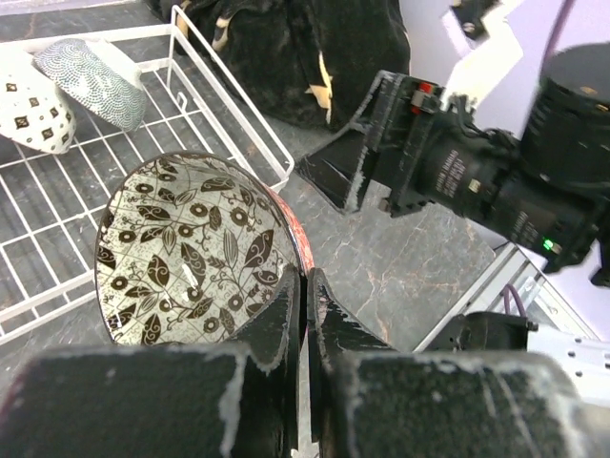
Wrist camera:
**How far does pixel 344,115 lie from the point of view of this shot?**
About 0.552 meters.

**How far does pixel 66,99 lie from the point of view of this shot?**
About 0.369 meters.

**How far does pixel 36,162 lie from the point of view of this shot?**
About 0.433 meters.

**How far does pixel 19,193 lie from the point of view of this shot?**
About 0.411 meters.

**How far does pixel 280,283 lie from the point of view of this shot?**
About 0.123 meters.

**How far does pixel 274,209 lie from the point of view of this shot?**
About 0.151 meters.

